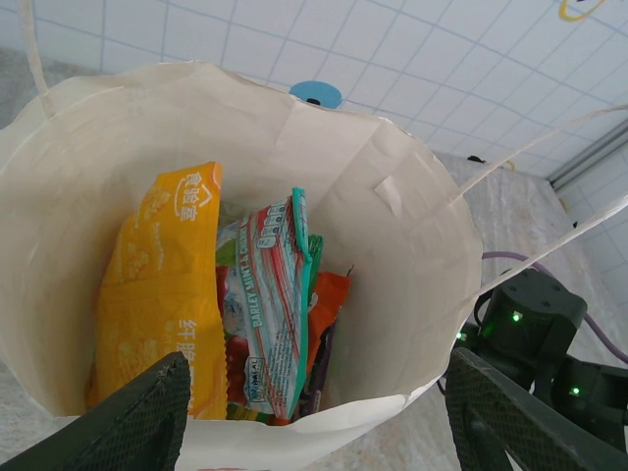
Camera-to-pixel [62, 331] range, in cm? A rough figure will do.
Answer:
~19 cm
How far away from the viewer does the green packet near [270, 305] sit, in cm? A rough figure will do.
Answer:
~21 cm
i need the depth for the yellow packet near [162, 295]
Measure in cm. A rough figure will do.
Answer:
~18 cm
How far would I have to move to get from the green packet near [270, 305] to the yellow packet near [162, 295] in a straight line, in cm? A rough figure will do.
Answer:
~6 cm
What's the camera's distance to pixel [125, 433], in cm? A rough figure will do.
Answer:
~6 cm
